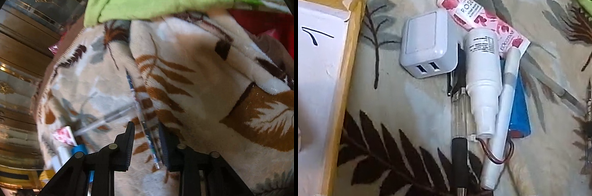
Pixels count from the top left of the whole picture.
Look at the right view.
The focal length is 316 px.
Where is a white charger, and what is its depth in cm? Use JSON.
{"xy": [427, 44], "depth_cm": 22.0}
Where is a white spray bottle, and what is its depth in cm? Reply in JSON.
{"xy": [483, 76], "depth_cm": 24.0}
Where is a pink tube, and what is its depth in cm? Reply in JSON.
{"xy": [470, 14], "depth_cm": 27.5}
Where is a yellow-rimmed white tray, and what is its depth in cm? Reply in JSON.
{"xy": [347, 56], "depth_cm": 17.5}
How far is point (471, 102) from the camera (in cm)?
23.9
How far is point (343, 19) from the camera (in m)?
0.216
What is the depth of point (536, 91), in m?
0.300
